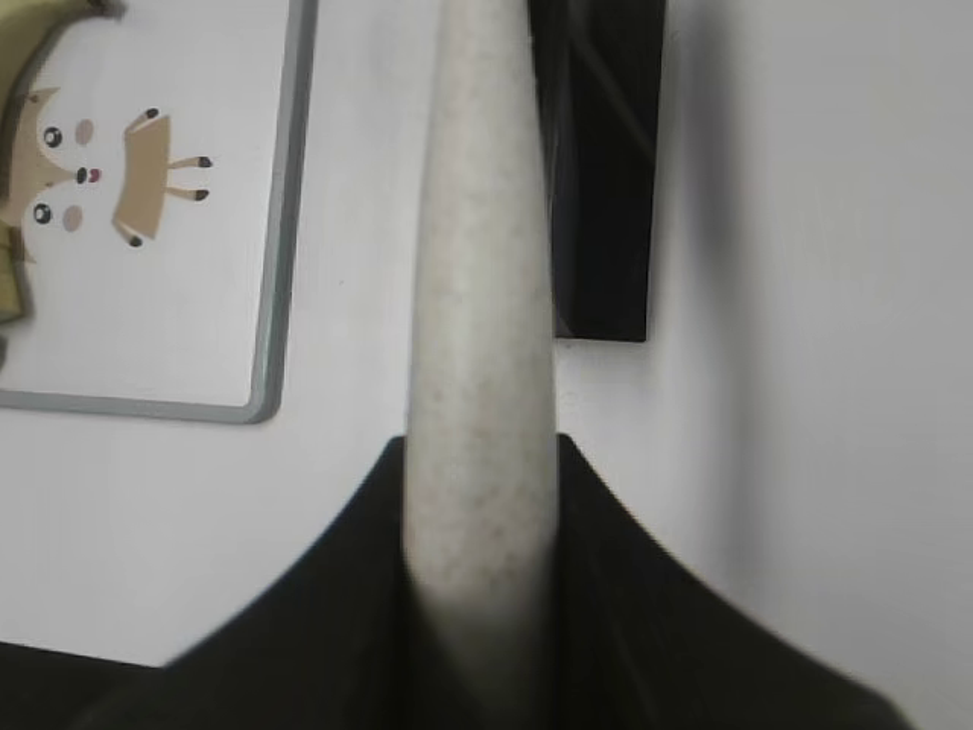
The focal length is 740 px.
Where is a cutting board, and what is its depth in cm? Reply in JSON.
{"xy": [163, 114], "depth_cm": 36.0}
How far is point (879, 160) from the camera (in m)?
0.307
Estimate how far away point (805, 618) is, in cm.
29.8
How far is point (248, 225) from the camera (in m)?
0.348
